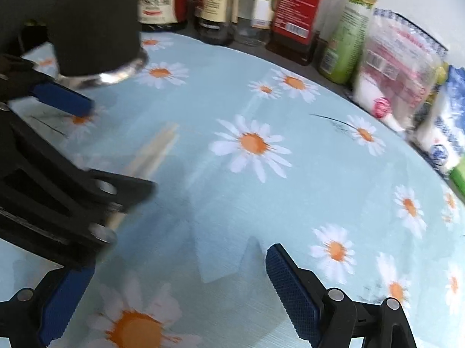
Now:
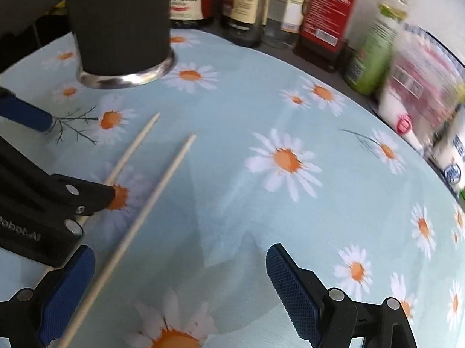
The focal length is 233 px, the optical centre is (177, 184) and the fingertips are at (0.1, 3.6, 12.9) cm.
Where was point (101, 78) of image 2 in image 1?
[77, 80]
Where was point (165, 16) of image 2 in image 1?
[134, 18]
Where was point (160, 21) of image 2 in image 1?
[131, 21]
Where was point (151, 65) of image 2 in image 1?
[123, 64]
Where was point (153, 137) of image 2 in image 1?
[123, 130]
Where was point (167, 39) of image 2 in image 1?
[138, 39]
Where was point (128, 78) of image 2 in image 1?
[102, 78]
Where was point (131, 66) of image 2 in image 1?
[104, 67]
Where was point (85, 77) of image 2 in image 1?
[62, 80]
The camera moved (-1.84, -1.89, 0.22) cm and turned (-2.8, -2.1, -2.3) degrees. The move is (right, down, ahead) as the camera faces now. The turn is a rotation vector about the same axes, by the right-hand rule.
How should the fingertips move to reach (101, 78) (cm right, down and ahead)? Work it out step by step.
Match in image 1: (77, 80)
Lens distortion: too large to triangulate
Depth by eye ≈ 20.9 cm
Right of the camera ≈ -7.7 cm
Down from the camera ≈ -10.7 cm
Offset = (right, down, depth) - fingertips = (-7.7, -10.7, 20.9) - (0.1, 3.6, 12.9) = (-7.8, -14.3, 8.0) cm
Between the fingers? no
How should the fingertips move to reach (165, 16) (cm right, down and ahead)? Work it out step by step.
Match in image 1: (134, 18)
Lens distortion: too large to triangulate
Depth by eye ≈ 18.4 cm
Right of the camera ≈ -1.2 cm
Down from the camera ≈ -16.5 cm
Offset = (right, down, depth) - fingertips = (-1.2, -16.5, 18.4) - (0.1, 3.6, 12.9) = (-1.3, -20.1, 5.5) cm
Between the fingers? no
